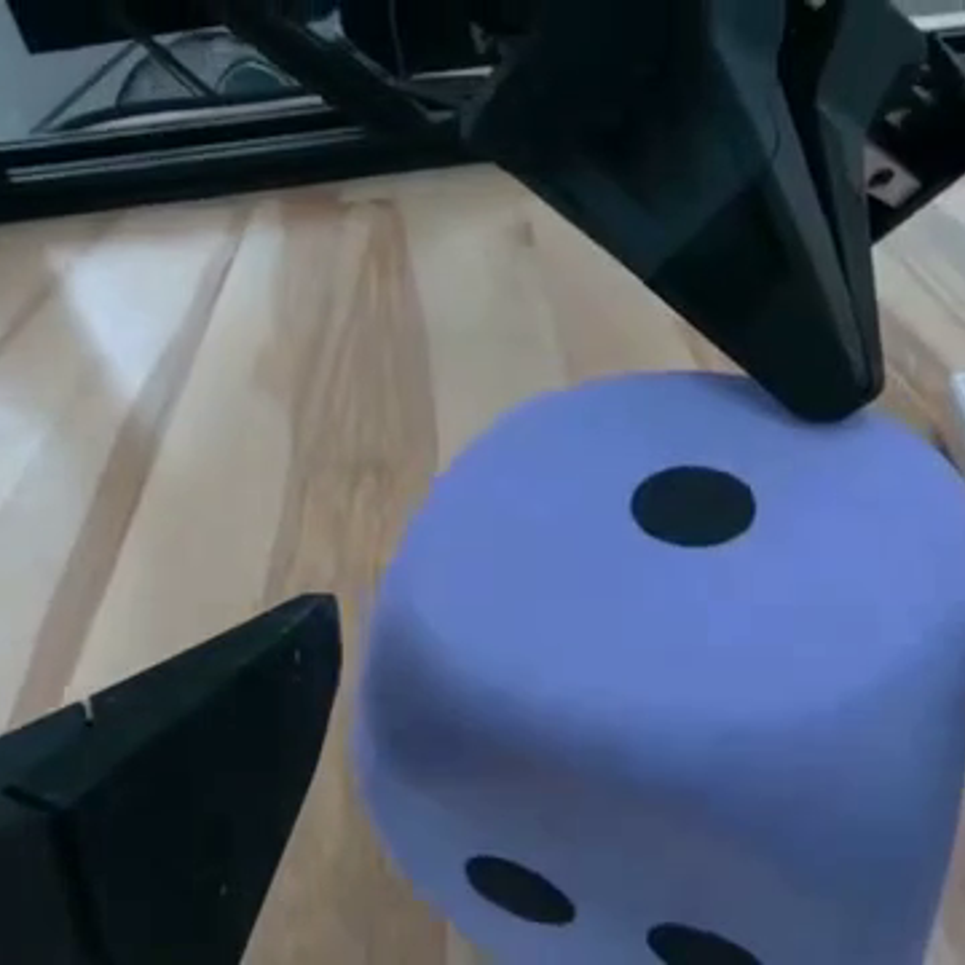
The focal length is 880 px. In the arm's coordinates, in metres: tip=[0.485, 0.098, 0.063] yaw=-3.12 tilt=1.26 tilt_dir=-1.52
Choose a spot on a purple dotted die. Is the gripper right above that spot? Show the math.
Purple dotted die: pixel (666, 719)
Spot straight below the gripper: (663, 634)
Gap right in the picture ≈ 0.000 m
Gap up in the picture ≈ -0.017 m
Picture right, in the arm's axes = (cos(yaw), sin(yaw)) = (cos(-3.12), sin(-3.12)) = (-1.000, -0.022)
Picture up, in the arm's axes = (-sin(yaw), cos(yaw)) = (0.022, -1.000)
Move = gap right × picture right + gap up × picture up = 0.000 × (-1.000, -0.022) + (-0.017) × (0.022, -1.000) = (0.000, 0.017) m
Target = tip + move = (0.485, 0.098) + (0.000, 0.017) = (0.485, 0.115) m
Length of the move = √(0.000² + 0.017²) = 0.017 m
Lined up (within 0.02 m)? 0.017 < 0.02, so yes
